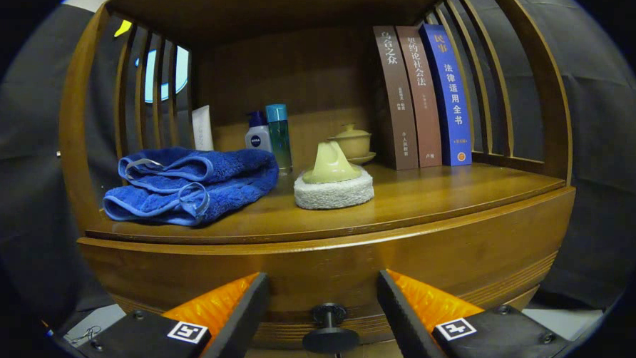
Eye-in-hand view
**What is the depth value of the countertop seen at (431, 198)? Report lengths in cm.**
Around 18.2 cm

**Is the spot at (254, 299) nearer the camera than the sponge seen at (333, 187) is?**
Yes

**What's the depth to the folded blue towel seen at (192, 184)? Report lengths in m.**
Around 0.195 m

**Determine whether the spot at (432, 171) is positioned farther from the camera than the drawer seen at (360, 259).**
Yes

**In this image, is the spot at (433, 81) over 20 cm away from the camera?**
Yes

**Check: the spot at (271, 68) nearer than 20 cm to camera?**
No

